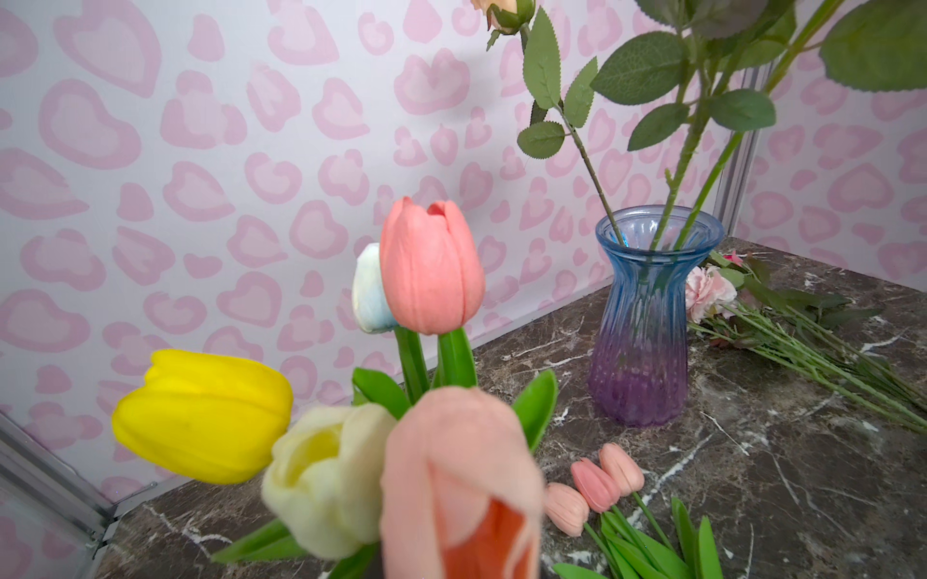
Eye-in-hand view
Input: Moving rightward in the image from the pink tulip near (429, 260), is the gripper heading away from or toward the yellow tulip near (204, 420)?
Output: away from
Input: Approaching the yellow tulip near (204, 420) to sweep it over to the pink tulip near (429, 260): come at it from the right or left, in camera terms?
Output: left
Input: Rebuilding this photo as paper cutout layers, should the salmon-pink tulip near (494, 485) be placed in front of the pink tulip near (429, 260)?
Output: yes
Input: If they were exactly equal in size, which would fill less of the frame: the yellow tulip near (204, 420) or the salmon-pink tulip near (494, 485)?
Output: the yellow tulip
